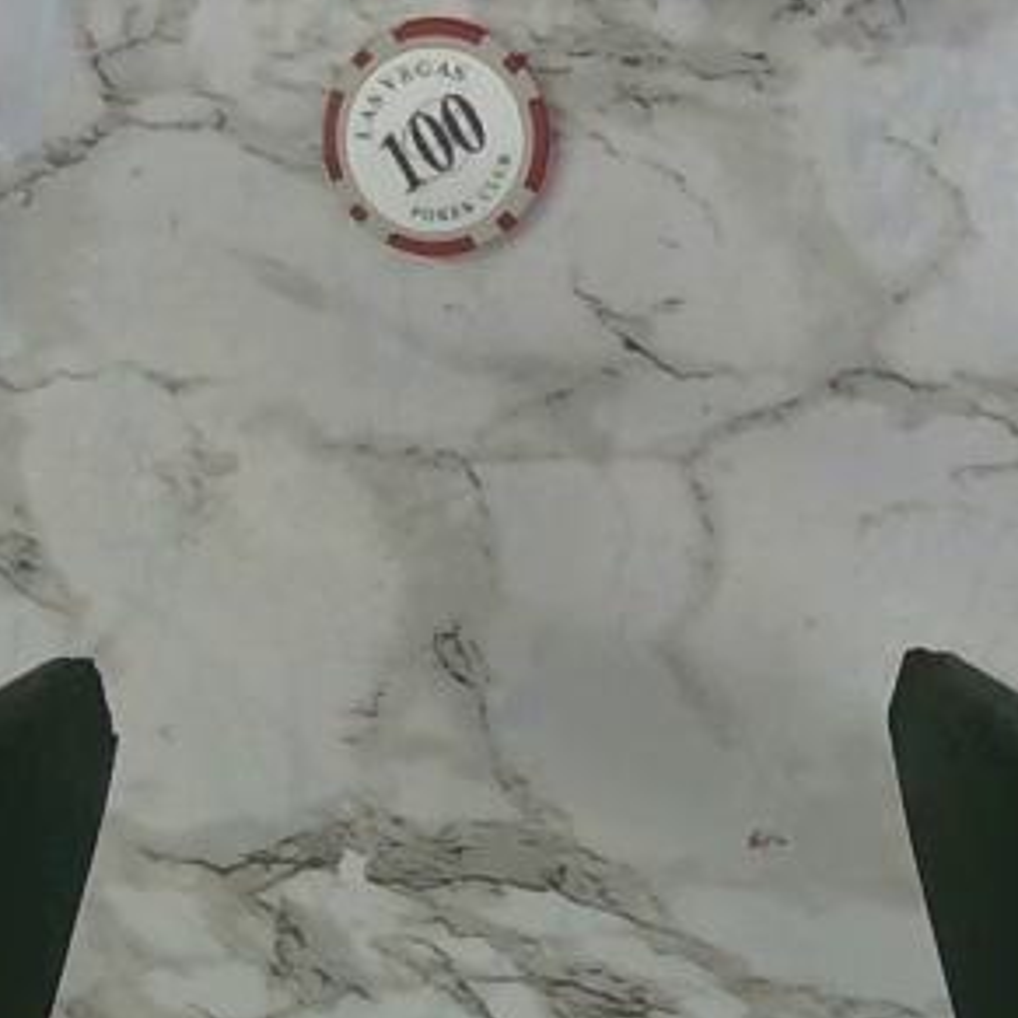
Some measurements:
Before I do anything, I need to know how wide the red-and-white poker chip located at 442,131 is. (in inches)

1.5

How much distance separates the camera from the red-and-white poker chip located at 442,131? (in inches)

9.5

